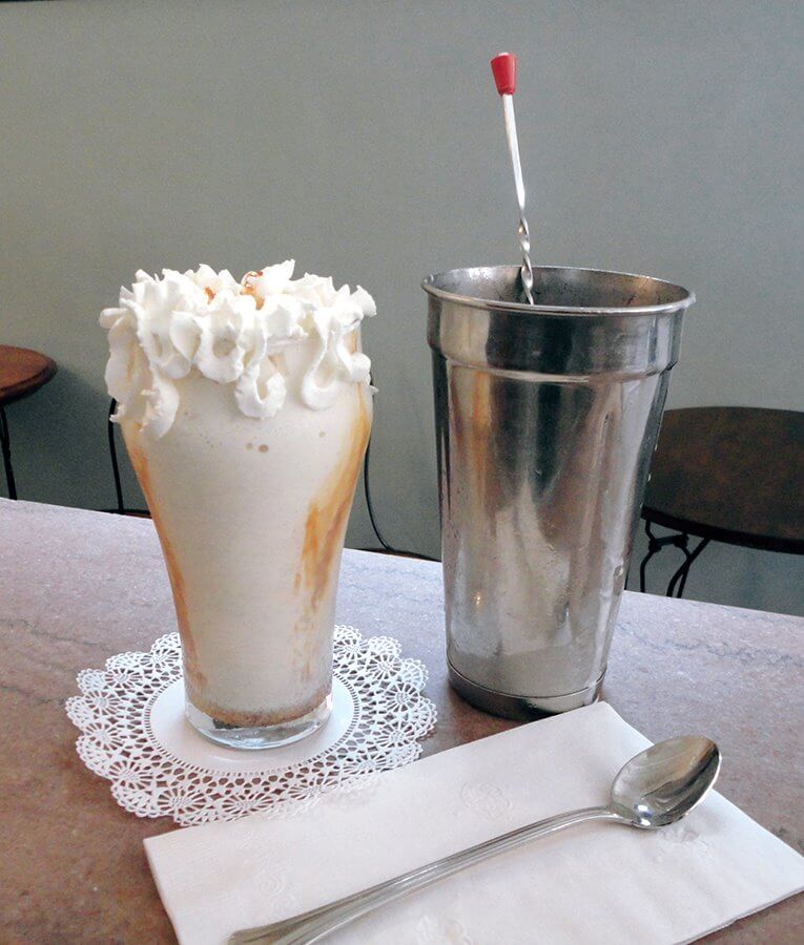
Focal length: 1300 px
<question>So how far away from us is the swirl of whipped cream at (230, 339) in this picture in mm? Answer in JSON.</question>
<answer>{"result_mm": 463}</answer>
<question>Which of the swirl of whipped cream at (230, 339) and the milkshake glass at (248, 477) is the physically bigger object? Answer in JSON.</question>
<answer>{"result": "milkshake glass"}</answer>
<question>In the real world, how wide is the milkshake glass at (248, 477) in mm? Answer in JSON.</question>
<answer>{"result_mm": 81}</answer>
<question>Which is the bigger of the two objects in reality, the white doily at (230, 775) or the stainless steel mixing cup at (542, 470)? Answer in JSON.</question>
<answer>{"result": "stainless steel mixing cup"}</answer>
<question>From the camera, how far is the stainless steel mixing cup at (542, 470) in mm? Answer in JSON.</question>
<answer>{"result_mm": 518}</answer>
